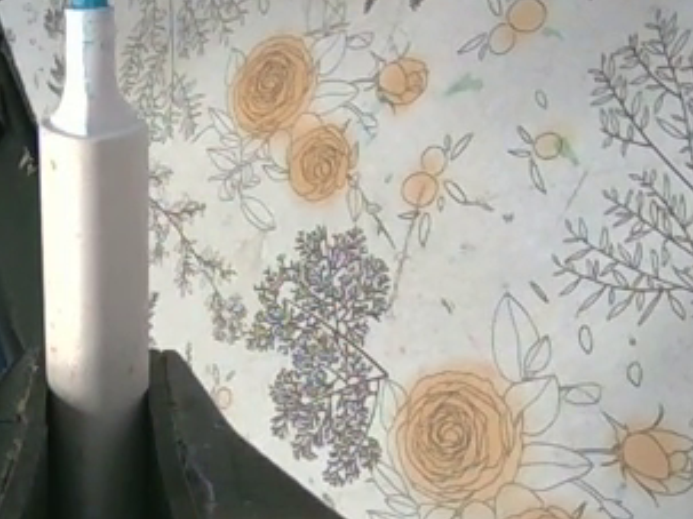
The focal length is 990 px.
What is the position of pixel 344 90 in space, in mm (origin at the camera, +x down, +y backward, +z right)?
(-59, -352, -2)

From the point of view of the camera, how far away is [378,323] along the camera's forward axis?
325mm

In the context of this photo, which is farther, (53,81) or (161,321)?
(53,81)

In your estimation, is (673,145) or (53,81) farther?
(53,81)

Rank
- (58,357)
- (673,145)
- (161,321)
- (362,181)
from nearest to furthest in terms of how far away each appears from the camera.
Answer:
1. (58,357)
2. (673,145)
3. (362,181)
4. (161,321)

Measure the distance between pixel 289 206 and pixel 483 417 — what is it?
104mm

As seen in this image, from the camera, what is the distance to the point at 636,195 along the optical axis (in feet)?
0.943

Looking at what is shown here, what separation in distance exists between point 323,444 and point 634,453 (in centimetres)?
9.6

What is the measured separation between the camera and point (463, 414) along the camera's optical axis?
0.303 meters

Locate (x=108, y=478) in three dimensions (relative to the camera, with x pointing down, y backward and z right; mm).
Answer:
(27, -117, -29)

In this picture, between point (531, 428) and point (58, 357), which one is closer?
point (58, 357)

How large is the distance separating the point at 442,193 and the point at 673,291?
74 millimetres

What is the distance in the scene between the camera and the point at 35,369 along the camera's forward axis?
0.408 ft

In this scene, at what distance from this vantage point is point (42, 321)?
42.5 centimetres

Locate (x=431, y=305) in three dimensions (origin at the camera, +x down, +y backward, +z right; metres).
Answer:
(0.014, -0.316, 0.024)

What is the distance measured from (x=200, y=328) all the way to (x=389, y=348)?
0.083m

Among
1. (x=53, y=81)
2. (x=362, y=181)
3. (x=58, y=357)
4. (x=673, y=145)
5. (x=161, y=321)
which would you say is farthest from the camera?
(x=53, y=81)

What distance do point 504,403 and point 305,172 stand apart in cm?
10.8

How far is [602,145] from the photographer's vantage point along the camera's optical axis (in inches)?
11.63

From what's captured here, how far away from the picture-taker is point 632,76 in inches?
11.62

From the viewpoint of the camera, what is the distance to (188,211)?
0.385 metres

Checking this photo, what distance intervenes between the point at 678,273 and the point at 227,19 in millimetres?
200

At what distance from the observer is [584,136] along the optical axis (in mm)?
300
